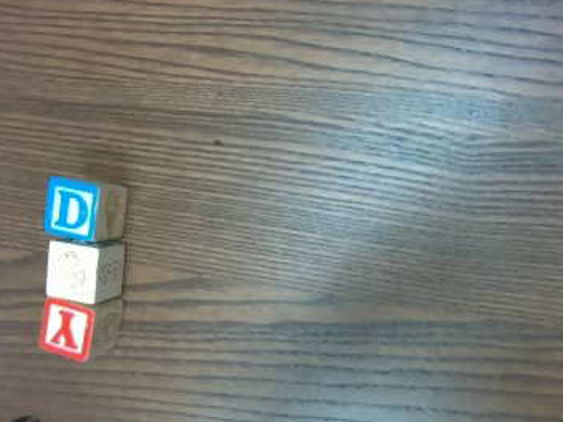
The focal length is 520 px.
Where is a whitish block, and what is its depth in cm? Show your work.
Position in the image: (85, 266)
Edge pixels: (84, 302), (86, 245)
Span in pixels = √((86 − 84)² + (302 − 245)²) = 57 px
Actual span ≈ 3.1 cm
Depth = focal length × actual span ÷ span in pixels = 520 × 3.1 ÷ 57 = 28.3 cm
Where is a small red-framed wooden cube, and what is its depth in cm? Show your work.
Position in the image: (79, 336)
Edge pixels: (42, 328), (117, 330)
Span in pixels = √((117 − 42)² + (330 − 328)²) = 75 px
Actual span ≈ 3.9 cm
Depth = focal length × actual span ÷ span in pixels = 520 × 3.9 ÷ 75 = 27.0 cm
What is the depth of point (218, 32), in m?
0.28
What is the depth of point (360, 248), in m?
0.27
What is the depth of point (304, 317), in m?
0.28
